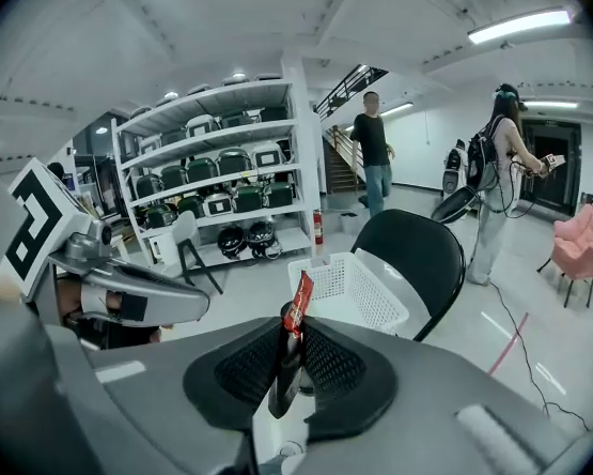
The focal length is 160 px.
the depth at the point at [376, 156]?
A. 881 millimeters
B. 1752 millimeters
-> B
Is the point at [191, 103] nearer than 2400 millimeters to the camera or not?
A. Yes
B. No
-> A
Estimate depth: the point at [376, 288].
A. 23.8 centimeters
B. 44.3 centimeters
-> B
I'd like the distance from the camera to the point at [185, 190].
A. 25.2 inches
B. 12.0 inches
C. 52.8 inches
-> C
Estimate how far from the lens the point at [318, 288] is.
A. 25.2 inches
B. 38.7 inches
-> A
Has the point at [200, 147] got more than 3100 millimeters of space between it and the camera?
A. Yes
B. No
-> B
